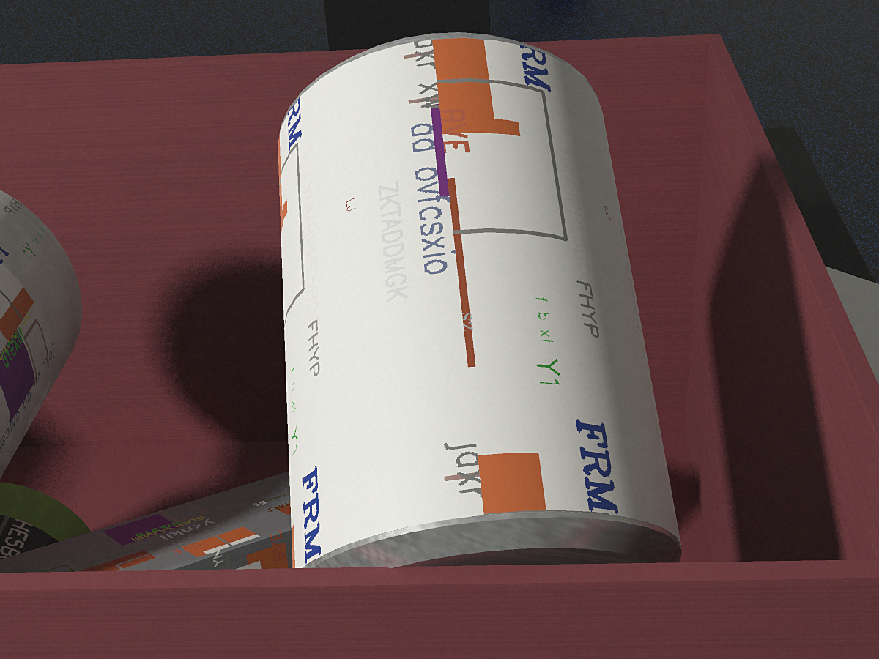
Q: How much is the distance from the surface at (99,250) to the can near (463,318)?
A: About 11.2 in apart.
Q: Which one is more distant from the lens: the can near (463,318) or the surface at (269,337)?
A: The surface at (269,337) is further away.
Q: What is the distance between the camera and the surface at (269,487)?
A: About 14.6 in.
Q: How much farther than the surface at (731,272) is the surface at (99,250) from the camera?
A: My estimate is 3.3 in.
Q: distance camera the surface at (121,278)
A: Approximately 18.7 in.
